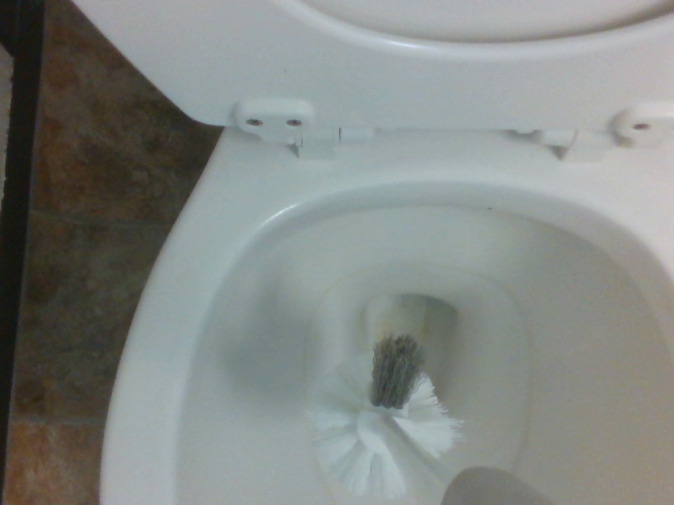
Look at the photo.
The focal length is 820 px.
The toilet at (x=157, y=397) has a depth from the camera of 425mm.
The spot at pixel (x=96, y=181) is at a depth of 850mm.
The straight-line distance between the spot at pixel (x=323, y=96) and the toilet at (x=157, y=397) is 178mm.
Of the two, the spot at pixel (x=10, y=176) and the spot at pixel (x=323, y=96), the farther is the spot at pixel (x=10, y=176).
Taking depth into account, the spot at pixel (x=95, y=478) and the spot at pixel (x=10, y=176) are 306mm apart.
